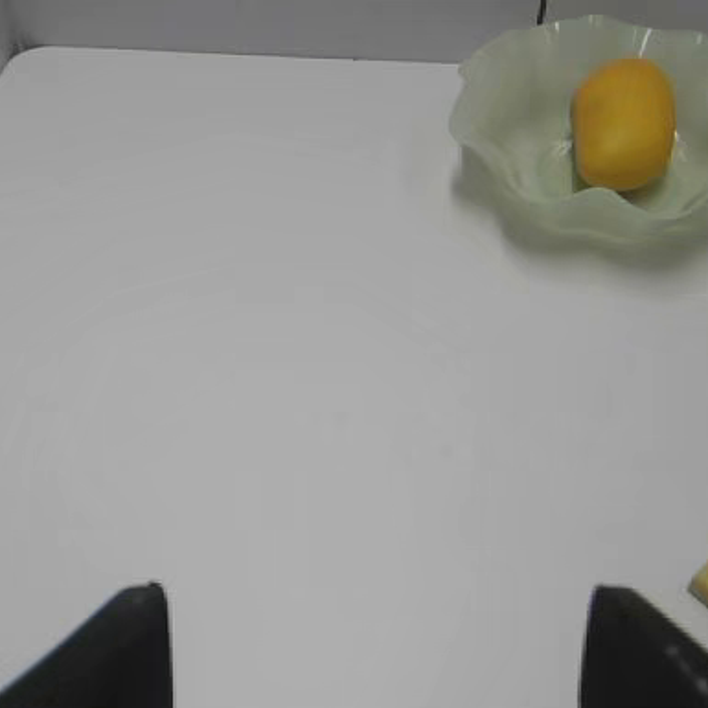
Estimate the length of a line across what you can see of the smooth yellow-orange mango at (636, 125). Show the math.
Real span ≈ 6.0 cm
Edges: (572, 125), (673, 125)
Span in the image = 673 - 572 = 101 px
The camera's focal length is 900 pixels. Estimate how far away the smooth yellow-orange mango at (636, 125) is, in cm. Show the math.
Distance = focal length * real span / span in the image = 900 * 6.0 / 101 = 53.5 cm
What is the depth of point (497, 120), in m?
0.59
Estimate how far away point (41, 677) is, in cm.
9.2
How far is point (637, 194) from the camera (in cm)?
57.4
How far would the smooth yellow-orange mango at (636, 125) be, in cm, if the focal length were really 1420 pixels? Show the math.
Distance = focal length * real span / span in the image = 1420 * 6.0 / 101 = 84.4 cm
